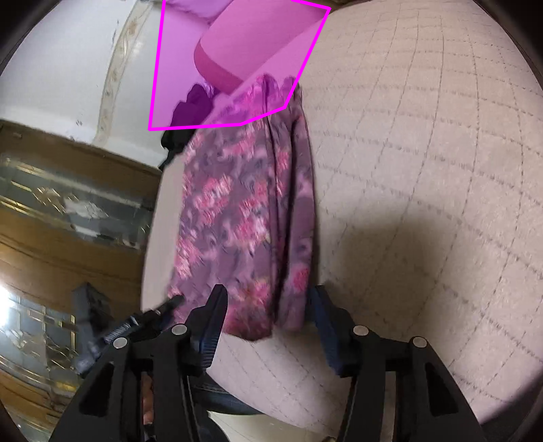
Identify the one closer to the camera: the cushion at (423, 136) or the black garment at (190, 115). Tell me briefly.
Going with the cushion.
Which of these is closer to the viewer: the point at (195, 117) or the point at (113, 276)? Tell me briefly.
It looks like the point at (195, 117) is nearer.
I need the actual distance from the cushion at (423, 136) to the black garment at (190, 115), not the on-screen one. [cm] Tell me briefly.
The distance is about 64.3 cm.
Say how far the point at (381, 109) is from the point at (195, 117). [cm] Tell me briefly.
About 58.4 cm apart.
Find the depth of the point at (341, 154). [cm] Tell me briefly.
I'd say 14.5 cm.
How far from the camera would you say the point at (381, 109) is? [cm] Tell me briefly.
Depth: 12.3 cm.
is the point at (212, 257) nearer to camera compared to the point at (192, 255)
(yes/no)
Yes.
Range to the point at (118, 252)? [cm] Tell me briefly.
Looks like 98.3 cm.
